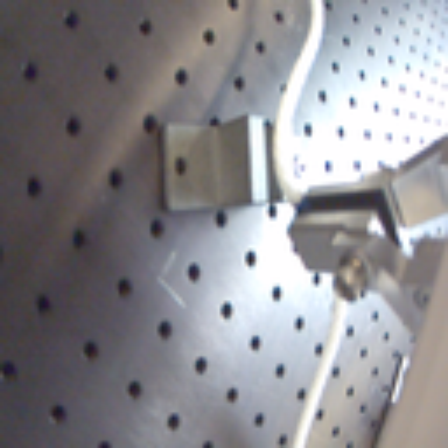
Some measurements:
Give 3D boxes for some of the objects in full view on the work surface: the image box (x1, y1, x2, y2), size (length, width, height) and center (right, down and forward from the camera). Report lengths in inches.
metal bracket: [161, 116, 280, 210]; [2.1, 1.1, 1.1]; [0.1, -0.8, 6.5] in

